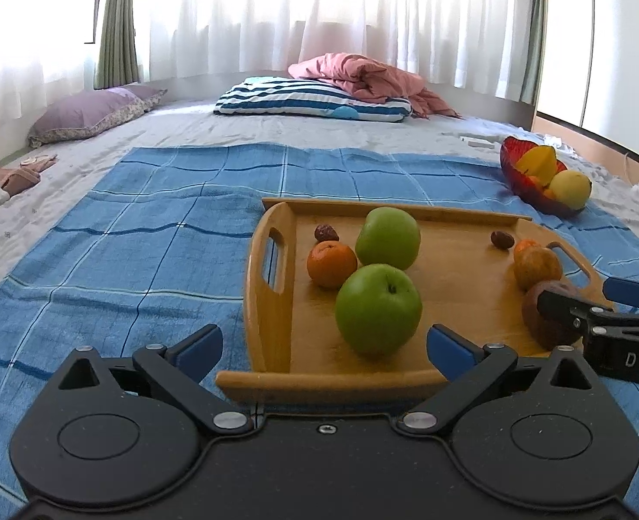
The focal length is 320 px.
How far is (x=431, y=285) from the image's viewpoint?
28.0 centimetres

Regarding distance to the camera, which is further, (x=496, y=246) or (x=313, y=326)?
(x=496, y=246)

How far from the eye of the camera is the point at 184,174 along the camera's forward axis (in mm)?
458

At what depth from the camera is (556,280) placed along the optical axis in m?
0.237

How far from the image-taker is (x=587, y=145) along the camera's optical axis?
100.9cm

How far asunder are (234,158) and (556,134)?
1560 mm

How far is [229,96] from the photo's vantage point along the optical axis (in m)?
1.017

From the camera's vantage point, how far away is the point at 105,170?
523 millimetres

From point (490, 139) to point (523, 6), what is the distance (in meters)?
1.198

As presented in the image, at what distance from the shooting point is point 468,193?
491 millimetres

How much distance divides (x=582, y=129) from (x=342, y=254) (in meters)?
1.522

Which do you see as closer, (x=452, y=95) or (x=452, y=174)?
(x=452, y=174)

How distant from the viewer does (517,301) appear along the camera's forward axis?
264 millimetres

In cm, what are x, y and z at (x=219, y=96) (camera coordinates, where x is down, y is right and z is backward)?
(-80.2, -49.9, -139.6)

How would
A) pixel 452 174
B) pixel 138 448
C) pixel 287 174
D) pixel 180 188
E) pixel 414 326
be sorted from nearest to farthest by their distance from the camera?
pixel 138 448 → pixel 414 326 → pixel 180 188 → pixel 287 174 → pixel 452 174

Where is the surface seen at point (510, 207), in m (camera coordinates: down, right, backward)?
(-0.082, 0.310, -0.455)

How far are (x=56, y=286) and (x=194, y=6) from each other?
5.105ft
